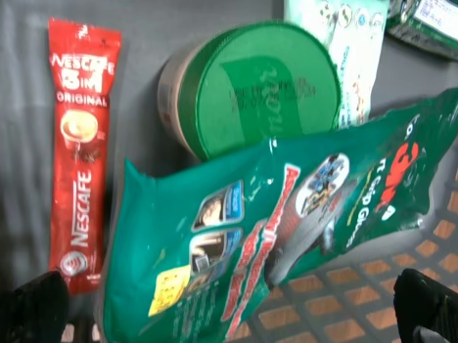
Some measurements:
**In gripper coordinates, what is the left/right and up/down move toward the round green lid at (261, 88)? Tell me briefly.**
Go 0.5 inches right and 1.9 inches up.

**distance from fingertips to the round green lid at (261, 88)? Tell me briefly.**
The gap is 2.9 inches.

